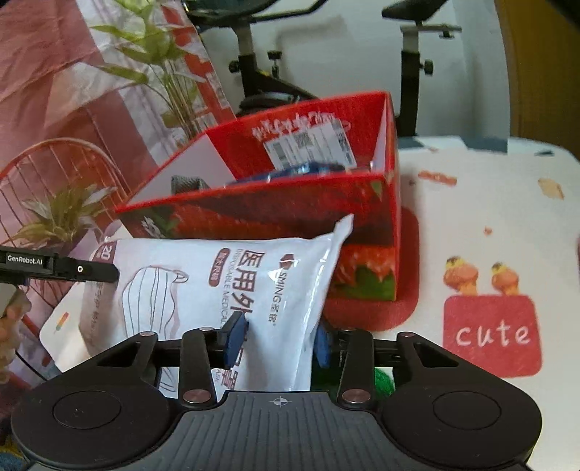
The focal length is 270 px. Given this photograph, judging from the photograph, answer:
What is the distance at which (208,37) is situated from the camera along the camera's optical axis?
3.125 ft

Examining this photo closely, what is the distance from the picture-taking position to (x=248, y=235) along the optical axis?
0.22 meters

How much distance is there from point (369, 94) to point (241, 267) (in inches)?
10.87

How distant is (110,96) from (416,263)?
72.0 centimetres

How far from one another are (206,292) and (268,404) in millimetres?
122

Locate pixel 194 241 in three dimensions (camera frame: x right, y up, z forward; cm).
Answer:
(-6.4, 0.8, 20.0)

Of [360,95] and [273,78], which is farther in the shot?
[273,78]

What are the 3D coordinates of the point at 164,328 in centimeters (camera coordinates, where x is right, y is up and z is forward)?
(-8.2, -5.4, 17.8)

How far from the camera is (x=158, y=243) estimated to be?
0.693ft

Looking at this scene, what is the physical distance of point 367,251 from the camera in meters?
0.19

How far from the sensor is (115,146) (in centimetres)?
53.5

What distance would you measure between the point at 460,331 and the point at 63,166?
0.70 meters

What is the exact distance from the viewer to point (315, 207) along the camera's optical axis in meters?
0.17

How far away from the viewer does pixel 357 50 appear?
32.88 inches

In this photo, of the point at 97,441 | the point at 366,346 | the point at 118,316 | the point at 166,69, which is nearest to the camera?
the point at 97,441

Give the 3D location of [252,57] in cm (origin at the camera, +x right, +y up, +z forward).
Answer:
(-9.4, 70.4, 78.8)

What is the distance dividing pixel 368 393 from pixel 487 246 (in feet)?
0.81

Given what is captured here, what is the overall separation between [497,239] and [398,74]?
967mm

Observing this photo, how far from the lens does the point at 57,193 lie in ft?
1.39

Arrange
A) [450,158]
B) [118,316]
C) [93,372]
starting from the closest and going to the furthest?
[93,372] → [118,316] → [450,158]

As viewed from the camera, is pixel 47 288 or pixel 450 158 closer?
pixel 450 158

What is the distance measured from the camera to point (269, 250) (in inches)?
6.68

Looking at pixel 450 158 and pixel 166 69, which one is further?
pixel 166 69
